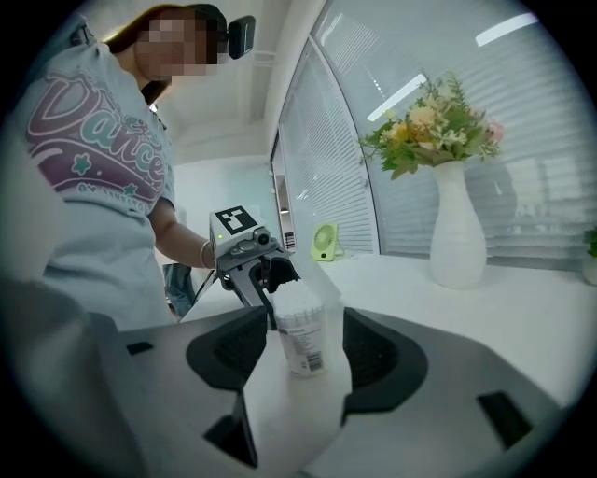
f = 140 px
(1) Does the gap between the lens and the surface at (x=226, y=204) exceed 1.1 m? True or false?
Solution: true
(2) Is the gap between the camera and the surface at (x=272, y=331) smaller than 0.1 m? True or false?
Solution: false
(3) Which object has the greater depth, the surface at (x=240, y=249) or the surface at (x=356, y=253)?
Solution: the surface at (x=356, y=253)
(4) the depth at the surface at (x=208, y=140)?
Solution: 1.95 m
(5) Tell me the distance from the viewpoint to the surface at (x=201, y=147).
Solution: 1.92 m
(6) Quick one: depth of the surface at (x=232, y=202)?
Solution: 2.16 m
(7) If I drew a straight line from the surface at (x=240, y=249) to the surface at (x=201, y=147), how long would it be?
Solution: 2.94 m
